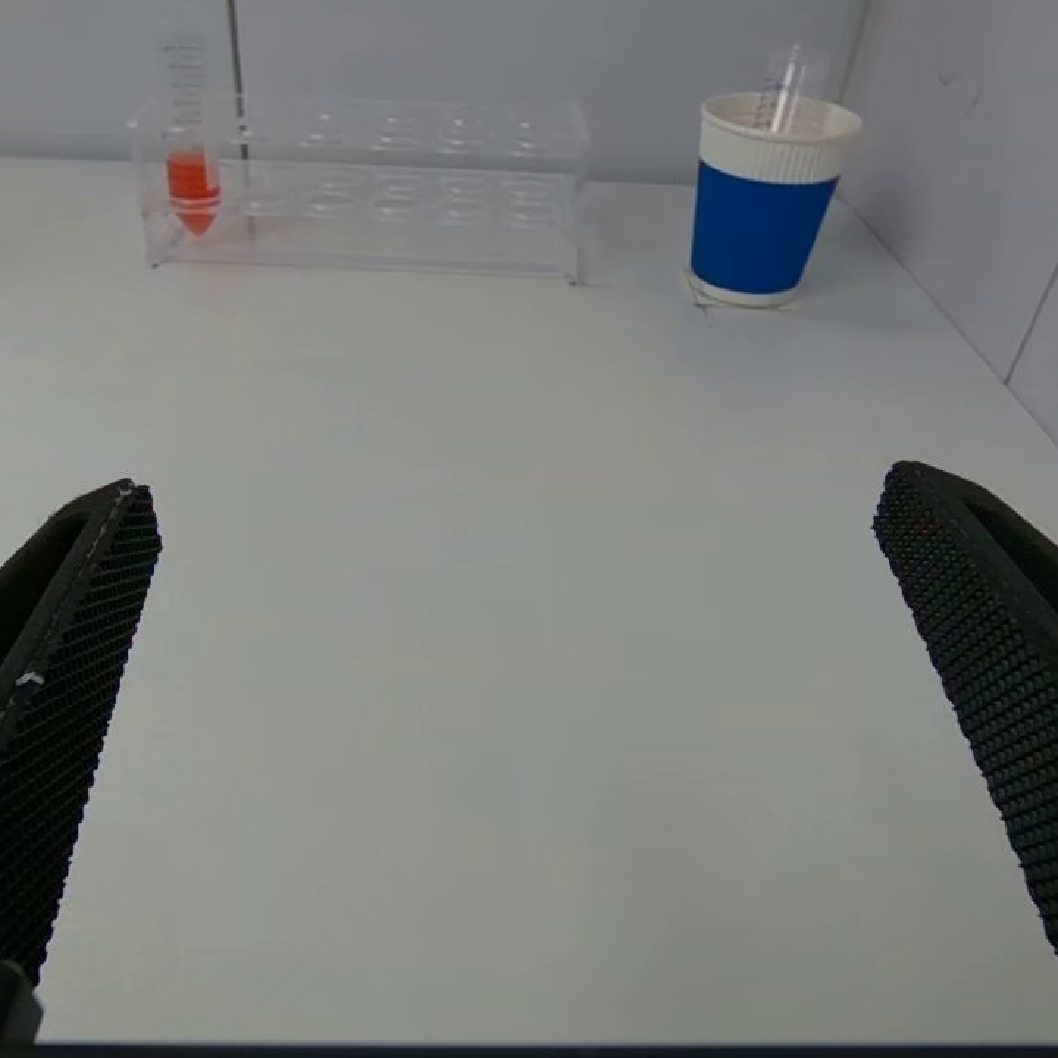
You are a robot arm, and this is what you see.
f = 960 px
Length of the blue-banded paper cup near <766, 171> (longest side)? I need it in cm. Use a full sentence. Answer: The maximum extent of the blue-banded paper cup near <766, 171> is roughly 10.2 cm.
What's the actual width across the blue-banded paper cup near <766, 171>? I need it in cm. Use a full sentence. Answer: From the image, the width of the blue-banded paper cup near <766, 171> is estimated at 6.3 cm.
